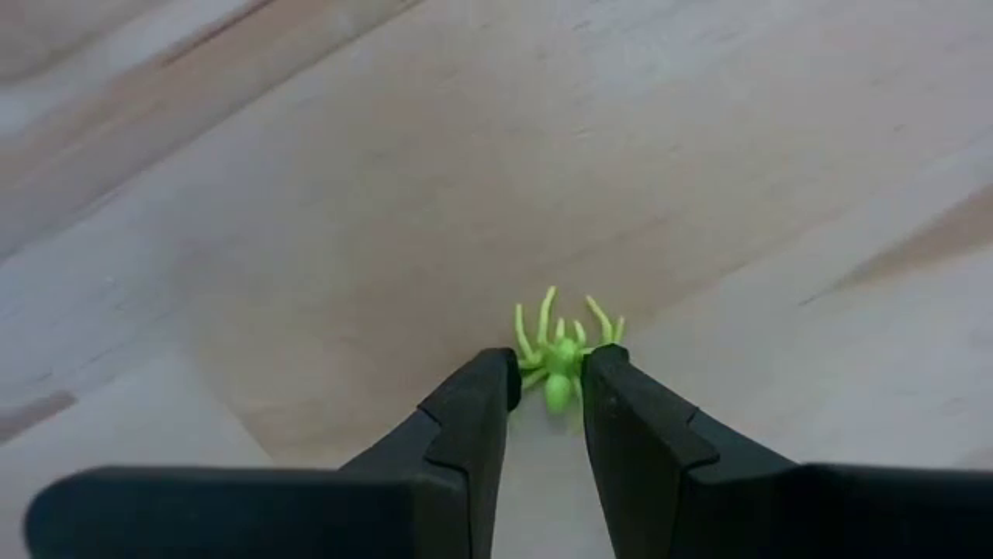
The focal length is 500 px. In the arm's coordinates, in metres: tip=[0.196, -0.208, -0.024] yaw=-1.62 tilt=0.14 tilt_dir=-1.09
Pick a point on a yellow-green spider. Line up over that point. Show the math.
Yellow-green spider: at (554, 373)
Spot straight below the gripper: (546, 371)
Error right in the image ~ 0.000 m
Error up in the image ~ 0.005 m
Image right, in the arm's axes = (cos(yaw), sin(yaw)) = (cos(-1.62), sin(-1.62)) = (-0.049, -0.999)
Image up, in the arm's axes = (-sin(yaw), cos(yaw)) = (0.999, -0.049)
Move = error right * image right + error up * image up = 0.000 * (-0.049, -0.999) + 0.005 * (0.999, -0.049) = (0.005, 0.000) m
New position = tip + move = (0.196, -0.208) + (0.005, 0.000) = (0.201, -0.208) m
Length of the move = sqrt(0.005**2 + 0.000**2) = 0.005 m
Lined up before the move (within 0.02 m)? 0.005 < 0.02, so yes
